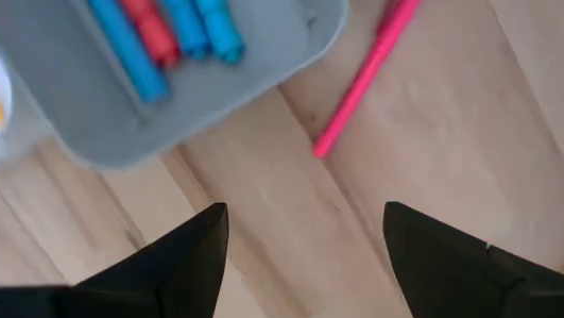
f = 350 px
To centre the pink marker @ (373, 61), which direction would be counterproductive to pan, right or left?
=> left
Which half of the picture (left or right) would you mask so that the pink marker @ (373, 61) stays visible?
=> left
